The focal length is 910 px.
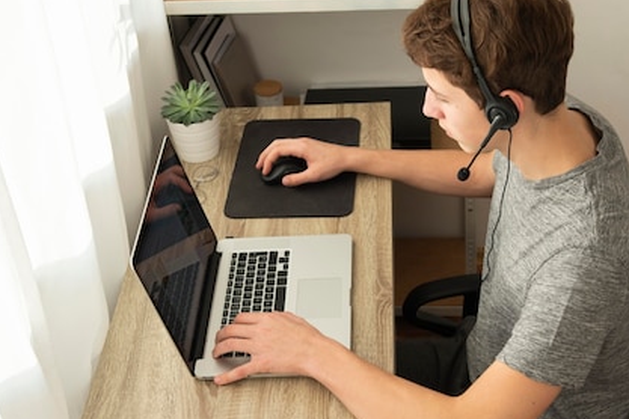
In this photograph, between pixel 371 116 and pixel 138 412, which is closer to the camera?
pixel 138 412

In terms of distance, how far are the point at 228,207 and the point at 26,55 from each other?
621 mm

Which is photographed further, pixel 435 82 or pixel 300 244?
pixel 300 244

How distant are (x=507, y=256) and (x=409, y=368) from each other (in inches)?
15.9

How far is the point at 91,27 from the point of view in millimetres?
1530

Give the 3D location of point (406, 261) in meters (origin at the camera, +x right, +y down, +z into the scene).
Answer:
(0.26, 0.15, 2.55)

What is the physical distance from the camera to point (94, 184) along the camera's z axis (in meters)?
1.54

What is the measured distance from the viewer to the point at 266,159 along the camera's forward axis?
1866 mm

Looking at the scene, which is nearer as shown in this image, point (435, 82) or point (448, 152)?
point (435, 82)

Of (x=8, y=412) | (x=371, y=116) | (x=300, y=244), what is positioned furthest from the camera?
(x=371, y=116)

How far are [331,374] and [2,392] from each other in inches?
18.4

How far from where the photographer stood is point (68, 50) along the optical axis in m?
1.42

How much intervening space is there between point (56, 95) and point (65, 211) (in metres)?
0.18

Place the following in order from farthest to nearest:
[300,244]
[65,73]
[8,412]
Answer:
[300,244], [65,73], [8,412]

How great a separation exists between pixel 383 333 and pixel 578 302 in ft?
1.21

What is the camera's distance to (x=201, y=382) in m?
1.44

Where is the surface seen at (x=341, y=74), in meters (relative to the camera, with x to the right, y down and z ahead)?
(0.07, -0.36, 2.44)

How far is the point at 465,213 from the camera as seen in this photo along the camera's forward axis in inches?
94.4

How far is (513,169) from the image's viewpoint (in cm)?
148

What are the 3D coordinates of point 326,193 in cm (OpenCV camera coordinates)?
(2, -3, 183)

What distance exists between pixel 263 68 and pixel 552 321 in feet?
4.60

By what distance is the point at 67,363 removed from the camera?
1.44 metres

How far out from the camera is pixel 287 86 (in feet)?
8.12
